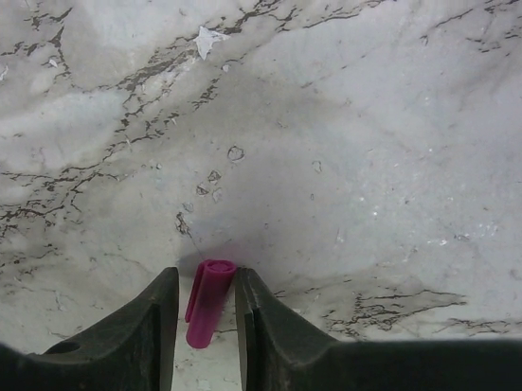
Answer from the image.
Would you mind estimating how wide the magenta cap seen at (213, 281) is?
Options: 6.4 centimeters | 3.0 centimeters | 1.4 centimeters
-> 1.4 centimeters
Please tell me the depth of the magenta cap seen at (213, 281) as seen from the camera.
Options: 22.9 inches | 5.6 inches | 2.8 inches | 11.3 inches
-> 5.6 inches
